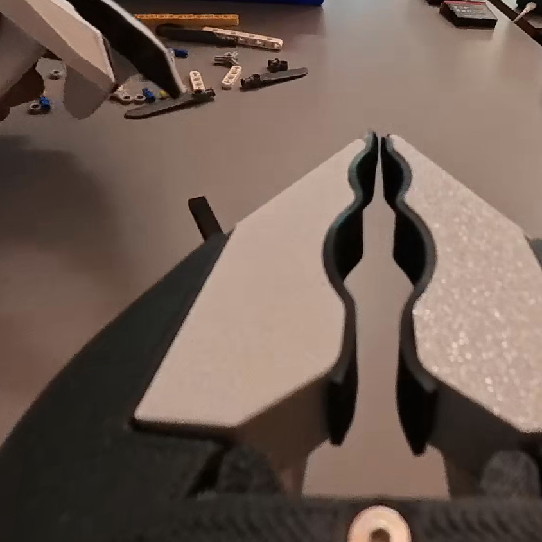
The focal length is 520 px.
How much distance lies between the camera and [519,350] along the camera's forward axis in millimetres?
70

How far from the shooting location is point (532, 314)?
7.4 cm

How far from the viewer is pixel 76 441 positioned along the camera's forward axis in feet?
0.240

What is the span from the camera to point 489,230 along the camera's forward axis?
0.296 feet

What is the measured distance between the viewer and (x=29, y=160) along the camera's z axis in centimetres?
34.0

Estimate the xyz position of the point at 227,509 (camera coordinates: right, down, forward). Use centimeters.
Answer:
(-0.3, 2.3, 5.9)

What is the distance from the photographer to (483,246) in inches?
3.42

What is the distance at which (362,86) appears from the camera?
0.412 m

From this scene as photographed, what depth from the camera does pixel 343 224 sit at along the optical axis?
98 mm

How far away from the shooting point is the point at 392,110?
0.389 metres
